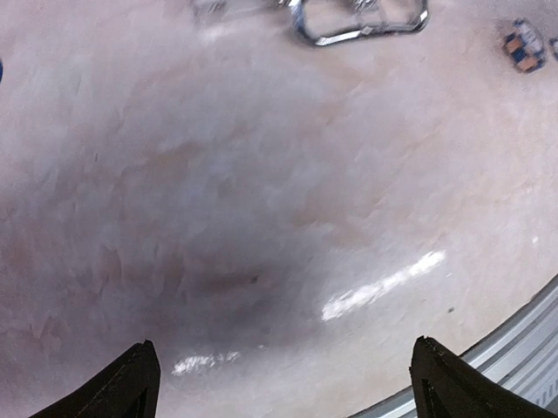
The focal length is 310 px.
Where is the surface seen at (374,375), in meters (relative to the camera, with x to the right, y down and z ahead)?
(0.058, 0.102, 0.164)

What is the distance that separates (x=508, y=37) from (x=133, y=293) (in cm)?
33.8

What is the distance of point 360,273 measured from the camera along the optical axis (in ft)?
0.55

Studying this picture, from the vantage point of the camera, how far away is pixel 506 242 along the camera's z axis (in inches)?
7.13

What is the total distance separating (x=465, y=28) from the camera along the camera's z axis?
191 mm

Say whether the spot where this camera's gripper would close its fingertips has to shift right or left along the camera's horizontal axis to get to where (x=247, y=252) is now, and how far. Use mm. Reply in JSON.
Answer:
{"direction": "left", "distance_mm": 19}

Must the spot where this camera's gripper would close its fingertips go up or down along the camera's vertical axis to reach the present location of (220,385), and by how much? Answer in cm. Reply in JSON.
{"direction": "down", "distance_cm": 5.0}

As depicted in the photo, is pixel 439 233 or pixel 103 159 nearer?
pixel 103 159

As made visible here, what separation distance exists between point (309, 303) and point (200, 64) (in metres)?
0.15

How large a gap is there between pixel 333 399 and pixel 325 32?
22.9 cm

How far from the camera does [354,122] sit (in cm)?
17.2

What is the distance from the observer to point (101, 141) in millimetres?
154

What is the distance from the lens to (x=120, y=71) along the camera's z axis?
15.8cm

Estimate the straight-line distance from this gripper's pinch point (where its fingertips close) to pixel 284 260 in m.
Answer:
0.07

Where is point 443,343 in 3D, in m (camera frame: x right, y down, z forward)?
(0.107, 0.088, 0.170)

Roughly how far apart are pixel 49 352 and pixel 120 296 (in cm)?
7.2

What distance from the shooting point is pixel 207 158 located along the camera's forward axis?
161 mm

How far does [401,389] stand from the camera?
165 millimetres

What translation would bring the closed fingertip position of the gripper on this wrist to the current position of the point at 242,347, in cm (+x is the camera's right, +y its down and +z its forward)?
(-2.2, 2.5, 6.3)

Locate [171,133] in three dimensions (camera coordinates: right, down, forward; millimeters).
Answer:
(-60, -42, 160)

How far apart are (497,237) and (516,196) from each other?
39 millimetres

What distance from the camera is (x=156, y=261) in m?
0.15

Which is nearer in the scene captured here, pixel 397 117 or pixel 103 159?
pixel 103 159

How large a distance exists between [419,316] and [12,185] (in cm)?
27.2
